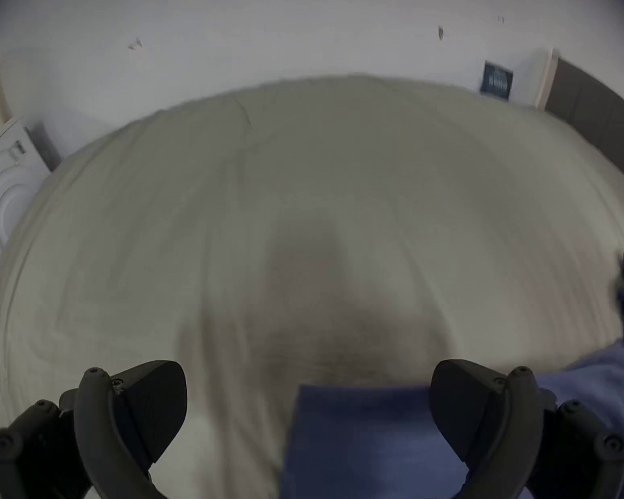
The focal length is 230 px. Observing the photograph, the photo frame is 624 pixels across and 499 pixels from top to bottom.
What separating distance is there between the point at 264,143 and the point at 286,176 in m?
0.076

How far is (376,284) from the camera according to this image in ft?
0.435

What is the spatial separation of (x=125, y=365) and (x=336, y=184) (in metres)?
0.209

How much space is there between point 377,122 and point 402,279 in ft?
0.767

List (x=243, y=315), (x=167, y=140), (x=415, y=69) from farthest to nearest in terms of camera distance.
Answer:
(x=415, y=69), (x=167, y=140), (x=243, y=315)

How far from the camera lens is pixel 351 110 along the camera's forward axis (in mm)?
293

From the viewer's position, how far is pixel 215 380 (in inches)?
4.00

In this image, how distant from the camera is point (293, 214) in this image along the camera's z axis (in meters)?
0.168

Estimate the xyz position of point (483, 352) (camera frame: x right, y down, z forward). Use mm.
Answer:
(103, 61, 102)

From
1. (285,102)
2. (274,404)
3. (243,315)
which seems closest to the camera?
(274,404)

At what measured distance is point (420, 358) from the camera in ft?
0.347

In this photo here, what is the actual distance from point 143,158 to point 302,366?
331mm

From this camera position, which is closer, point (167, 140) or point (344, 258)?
point (344, 258)

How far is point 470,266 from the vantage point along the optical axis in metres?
0.137

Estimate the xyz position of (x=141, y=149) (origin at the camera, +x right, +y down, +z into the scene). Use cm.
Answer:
(-26.7, -15.9, 27.1)

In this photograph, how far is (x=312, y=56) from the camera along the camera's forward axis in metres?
0.522

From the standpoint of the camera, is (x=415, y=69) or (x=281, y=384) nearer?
(x=281, y=384)

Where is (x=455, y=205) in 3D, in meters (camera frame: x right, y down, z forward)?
(0.125, -0.039, 0.172)

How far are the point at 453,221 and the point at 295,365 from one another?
0.515 ft

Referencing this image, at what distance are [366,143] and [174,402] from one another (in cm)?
26.6

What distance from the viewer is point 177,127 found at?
0.302 meters

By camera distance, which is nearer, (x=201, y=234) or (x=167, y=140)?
(x=201, y=234)

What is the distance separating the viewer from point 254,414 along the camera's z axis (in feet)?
0.302
